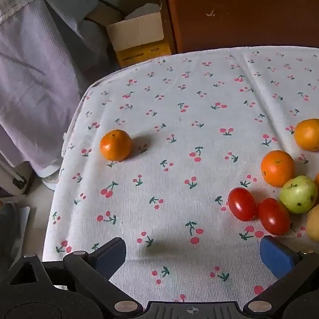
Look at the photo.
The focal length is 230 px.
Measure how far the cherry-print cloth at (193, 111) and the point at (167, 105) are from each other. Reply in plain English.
They're about 3.7 cm apart.
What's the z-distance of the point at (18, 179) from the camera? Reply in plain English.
Roughly 71.1 cm.
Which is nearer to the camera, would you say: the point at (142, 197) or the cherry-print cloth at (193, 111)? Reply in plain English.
Should be the point at (142, 197).
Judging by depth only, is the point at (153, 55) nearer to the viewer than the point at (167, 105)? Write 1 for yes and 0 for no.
0
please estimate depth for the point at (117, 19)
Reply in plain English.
56.7 cm.
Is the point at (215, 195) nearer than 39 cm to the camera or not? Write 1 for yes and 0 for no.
1
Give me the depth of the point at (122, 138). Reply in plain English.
Depth: 22.4 cm.
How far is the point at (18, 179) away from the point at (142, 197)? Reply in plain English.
About 71.9 cm apart.
